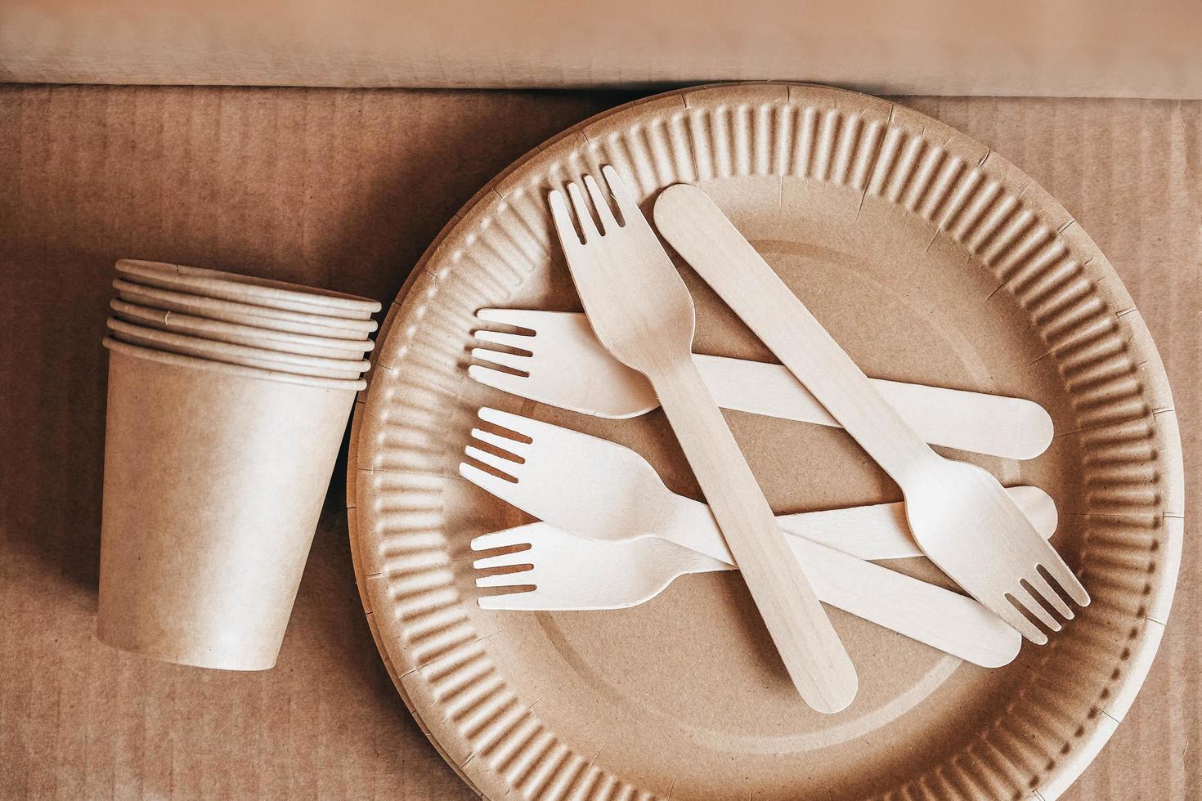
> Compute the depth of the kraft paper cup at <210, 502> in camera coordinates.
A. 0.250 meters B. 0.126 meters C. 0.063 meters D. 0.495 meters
A
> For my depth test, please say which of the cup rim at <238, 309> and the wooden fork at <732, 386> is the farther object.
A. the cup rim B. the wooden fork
B
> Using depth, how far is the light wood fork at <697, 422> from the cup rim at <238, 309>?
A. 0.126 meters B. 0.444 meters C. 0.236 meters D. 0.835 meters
A
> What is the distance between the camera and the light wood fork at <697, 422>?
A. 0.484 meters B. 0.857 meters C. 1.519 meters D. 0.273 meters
D
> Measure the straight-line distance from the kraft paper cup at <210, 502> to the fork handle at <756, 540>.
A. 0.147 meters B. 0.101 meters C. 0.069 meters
A
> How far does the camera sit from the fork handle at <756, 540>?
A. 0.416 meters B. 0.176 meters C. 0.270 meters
C
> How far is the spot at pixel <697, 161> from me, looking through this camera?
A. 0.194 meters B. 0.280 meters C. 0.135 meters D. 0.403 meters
B
